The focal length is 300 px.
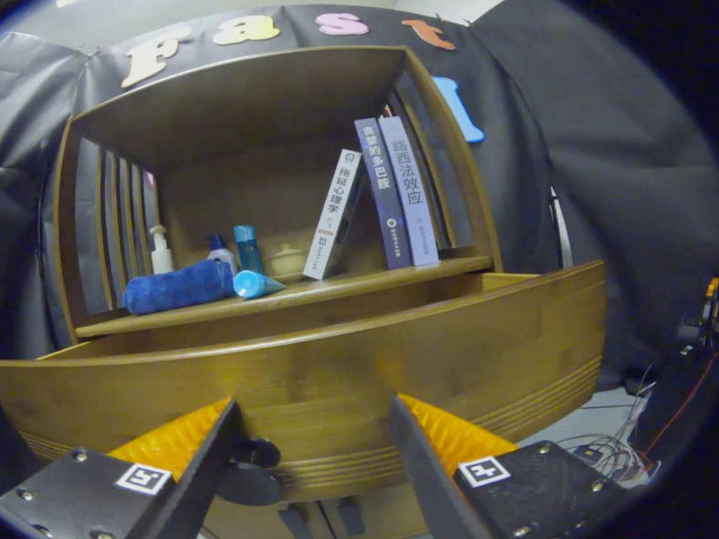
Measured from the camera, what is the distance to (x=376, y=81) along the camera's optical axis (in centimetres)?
42.9

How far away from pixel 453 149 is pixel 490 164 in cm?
55.9

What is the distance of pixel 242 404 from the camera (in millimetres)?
131

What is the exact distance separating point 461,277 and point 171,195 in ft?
2.131

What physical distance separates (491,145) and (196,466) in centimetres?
101.3

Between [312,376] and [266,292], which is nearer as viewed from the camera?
[312,376]

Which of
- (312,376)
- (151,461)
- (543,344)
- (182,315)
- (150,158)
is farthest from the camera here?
(150,158)

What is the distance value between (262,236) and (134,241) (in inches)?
10.92

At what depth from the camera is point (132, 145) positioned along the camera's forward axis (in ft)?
1.317

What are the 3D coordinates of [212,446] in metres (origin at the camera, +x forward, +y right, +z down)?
(0.087, -0.055, 0.080)

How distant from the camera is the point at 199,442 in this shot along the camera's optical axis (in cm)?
8.6

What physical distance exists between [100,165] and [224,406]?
514 millimetres

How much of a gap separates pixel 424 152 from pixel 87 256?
31.30 inches

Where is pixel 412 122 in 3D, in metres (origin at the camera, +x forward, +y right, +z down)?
(0.421, 0.094, -0.271)

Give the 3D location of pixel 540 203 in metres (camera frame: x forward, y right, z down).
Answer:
(0.841, 0.613, -0.261)

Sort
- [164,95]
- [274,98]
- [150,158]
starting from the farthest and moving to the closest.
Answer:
[150,158] → [274,98] → [164,95]

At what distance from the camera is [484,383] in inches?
6.27

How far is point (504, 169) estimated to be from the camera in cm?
79.8

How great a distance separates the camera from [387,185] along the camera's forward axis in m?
0.416

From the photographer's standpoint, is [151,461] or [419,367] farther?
[419,367]

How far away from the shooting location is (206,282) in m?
0.384

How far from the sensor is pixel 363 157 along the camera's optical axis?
47.1 centimetres

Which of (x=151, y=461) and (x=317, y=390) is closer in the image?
(x=151, y=461)
